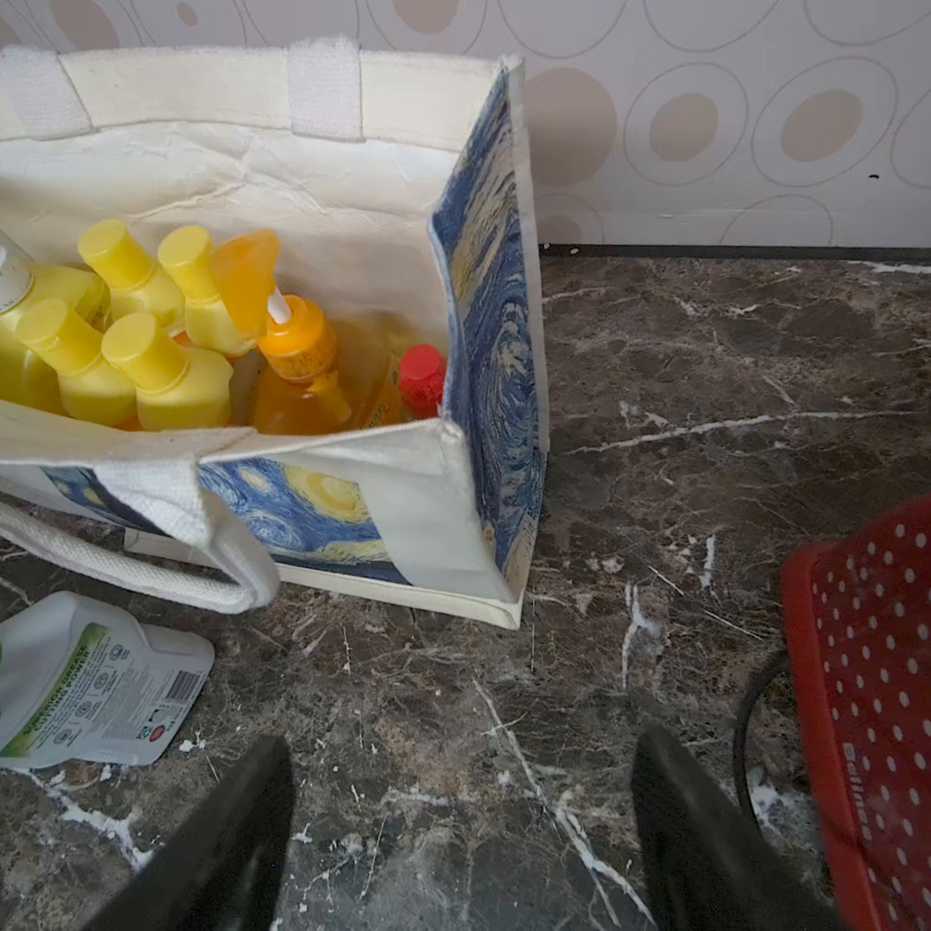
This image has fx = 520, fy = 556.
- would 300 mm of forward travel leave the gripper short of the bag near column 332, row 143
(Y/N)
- N
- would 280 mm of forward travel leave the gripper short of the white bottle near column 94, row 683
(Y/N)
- N
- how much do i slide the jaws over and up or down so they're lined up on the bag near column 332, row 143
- 61 mm left / 103 mm up
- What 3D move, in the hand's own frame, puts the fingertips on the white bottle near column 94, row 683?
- 221 mm left / 161 mm down / 158 mm forward
